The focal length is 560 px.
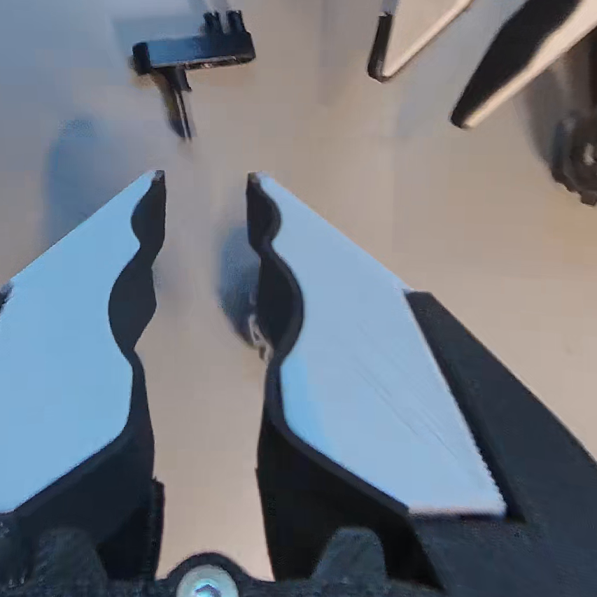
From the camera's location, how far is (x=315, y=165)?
0.625 feet

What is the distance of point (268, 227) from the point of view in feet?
0.408

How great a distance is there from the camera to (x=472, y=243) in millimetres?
221

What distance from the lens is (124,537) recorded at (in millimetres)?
161

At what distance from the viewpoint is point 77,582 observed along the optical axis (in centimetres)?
5.3

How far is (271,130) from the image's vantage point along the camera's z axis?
7.20 inches

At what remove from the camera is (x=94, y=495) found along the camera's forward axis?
68mm

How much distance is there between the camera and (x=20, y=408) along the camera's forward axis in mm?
72

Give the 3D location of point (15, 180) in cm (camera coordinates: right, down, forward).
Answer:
(-8.0, -3.3, 14.6)

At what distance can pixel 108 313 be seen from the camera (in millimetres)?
87

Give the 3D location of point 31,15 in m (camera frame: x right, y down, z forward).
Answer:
(-0.078, -0.083, 0.147)
